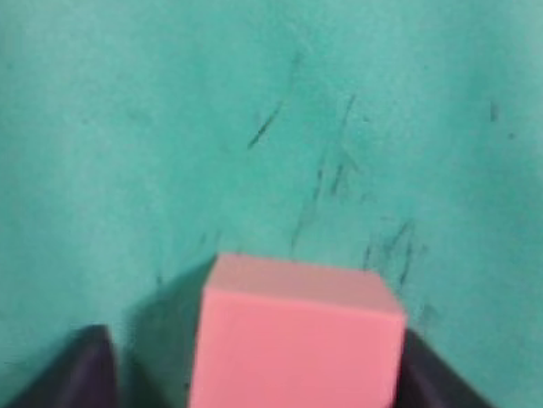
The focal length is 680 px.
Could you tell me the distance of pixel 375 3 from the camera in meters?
0.13

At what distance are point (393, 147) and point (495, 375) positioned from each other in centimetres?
5.0

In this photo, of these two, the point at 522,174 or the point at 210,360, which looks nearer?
the point at 210,360

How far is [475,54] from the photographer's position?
13.2 cm

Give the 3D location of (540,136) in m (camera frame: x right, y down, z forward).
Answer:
(0.052, -0.013, 0.134)

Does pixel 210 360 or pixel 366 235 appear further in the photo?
pixel 366 235

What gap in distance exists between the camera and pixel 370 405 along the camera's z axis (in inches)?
4.03

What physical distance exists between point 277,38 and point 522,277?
0.07 metres

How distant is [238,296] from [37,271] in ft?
0.15

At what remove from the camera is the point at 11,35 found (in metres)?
0.12

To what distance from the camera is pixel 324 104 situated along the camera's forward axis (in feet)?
0.42

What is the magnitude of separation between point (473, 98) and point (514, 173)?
0.055 ft

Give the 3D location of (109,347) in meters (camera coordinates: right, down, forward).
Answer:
(-0.025, 0.022, 0.106)

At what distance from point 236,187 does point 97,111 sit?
1.17 inches

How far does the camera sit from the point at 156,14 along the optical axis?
0.12 metres

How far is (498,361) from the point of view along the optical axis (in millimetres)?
138

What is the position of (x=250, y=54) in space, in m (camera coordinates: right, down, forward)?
(-0.004, -0.028, 0.125)

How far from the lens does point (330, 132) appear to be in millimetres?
127

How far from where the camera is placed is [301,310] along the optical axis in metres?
0.10

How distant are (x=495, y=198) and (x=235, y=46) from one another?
0.06m
